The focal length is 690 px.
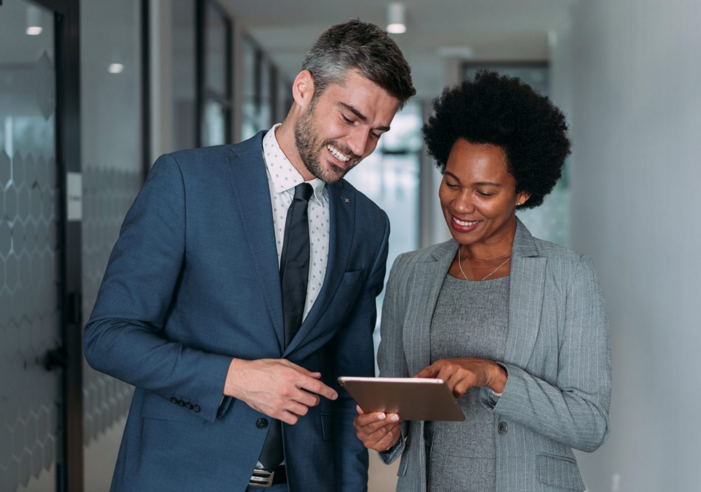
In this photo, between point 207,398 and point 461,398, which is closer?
point 207,398

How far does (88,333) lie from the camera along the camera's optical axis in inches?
52.2

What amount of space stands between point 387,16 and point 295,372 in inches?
204

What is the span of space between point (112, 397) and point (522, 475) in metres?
2.44

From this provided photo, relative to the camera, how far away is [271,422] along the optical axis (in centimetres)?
141

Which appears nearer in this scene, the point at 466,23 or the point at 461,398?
the point at 461,398

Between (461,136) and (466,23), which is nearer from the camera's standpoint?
(461,136)

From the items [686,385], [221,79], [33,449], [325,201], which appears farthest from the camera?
[221,79]

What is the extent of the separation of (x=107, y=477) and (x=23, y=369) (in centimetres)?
102

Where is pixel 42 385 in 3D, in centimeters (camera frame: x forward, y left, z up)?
(271, 122, -55)

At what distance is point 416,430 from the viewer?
1706 mm

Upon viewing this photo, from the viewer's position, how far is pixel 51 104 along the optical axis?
9.12 ft

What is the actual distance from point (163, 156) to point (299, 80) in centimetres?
34

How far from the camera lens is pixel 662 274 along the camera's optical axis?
249 centimetres

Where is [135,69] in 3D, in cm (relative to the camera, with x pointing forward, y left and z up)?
(389, 122, 100)

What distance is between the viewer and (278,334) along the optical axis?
1.40 m

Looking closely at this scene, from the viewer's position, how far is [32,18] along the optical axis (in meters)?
2.62

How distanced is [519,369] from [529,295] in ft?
0.62

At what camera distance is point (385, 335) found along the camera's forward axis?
1.90m

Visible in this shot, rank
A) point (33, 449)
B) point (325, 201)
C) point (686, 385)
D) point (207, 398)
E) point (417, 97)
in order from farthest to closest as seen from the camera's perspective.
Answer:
1. point (417, 97)
2. point (33, 449)
3. point (686, 385)
4. point (325, 201)
5. point (207, 398)

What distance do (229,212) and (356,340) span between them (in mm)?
502

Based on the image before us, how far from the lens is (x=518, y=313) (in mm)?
1641

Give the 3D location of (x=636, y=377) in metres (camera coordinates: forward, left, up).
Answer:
(2.81, -1.17, -0.54)
